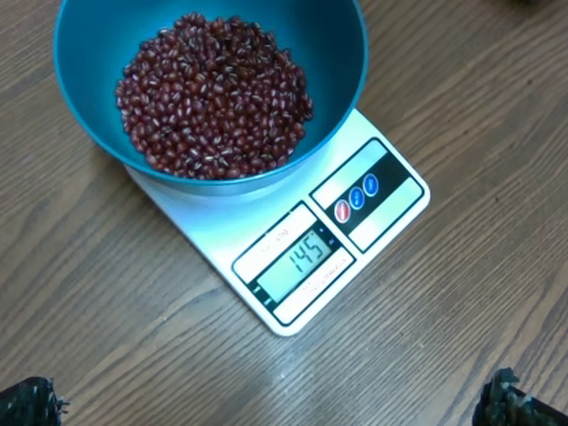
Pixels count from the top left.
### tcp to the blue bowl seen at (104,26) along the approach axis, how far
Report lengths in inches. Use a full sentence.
The approach depth from the fingertips to the blue bowl is about 8.9 inches.

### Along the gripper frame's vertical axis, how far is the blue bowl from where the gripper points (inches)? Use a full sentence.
In the tool frame, the up-or-down offset from the tool line to the blue bowl is 3.0 inches up.

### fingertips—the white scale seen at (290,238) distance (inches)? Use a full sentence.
The distance from the fingertips to the white scale is 8.1 inches.

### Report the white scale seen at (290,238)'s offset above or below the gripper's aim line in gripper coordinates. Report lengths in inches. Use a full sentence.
The up/down move of the end effector in its own frame that lines it up with the white scale seen at (290,238) is 2.1 inches down.

